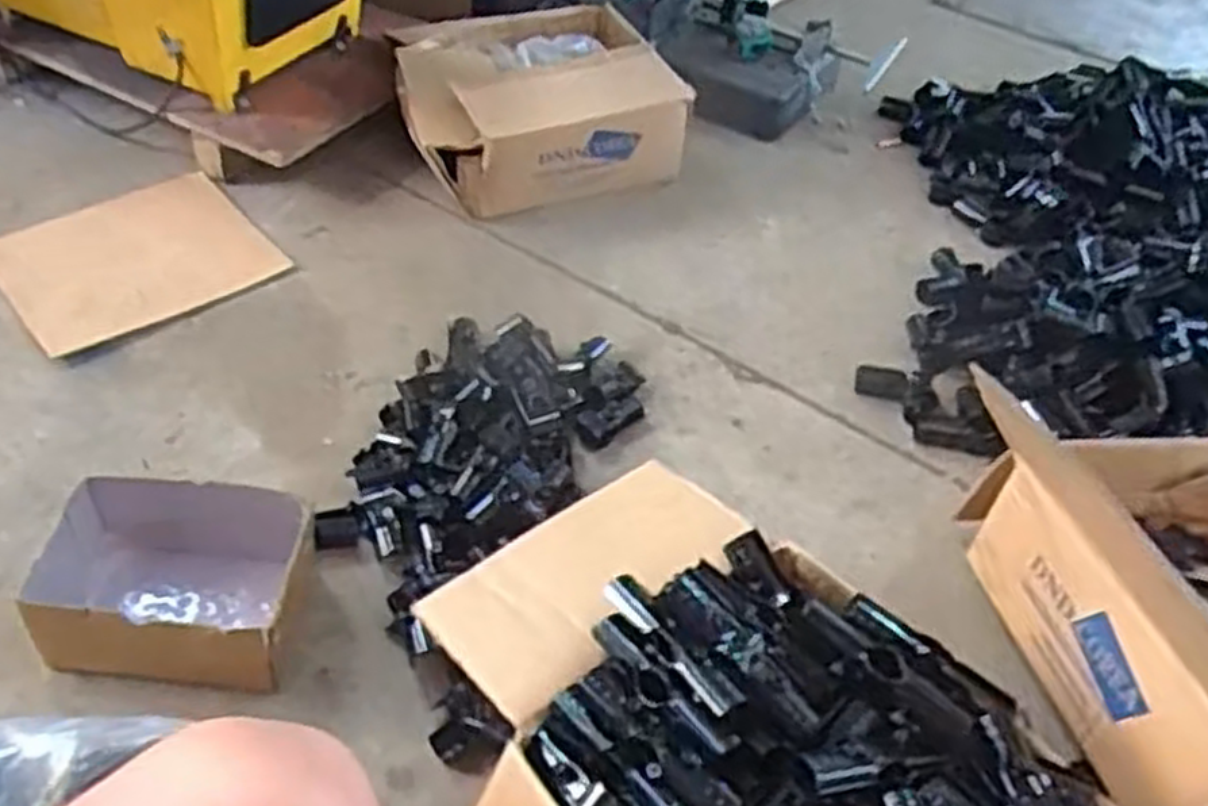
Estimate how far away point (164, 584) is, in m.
0.859
